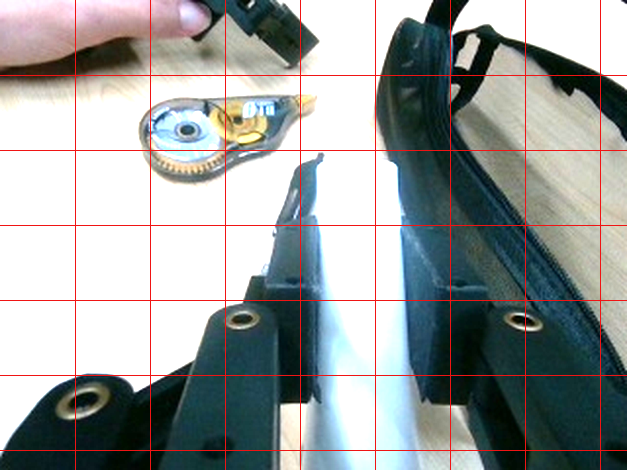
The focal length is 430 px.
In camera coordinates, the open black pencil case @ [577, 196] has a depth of 25 centimetres.
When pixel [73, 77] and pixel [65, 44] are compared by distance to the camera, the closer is pixel [65, 44].
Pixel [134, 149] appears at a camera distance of 22 centimetres.
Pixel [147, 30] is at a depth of 22 centimetres.
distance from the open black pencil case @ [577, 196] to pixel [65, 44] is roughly 30 centimetres
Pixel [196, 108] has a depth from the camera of 23 centimetres.
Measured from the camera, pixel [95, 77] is 25 centimetres away.
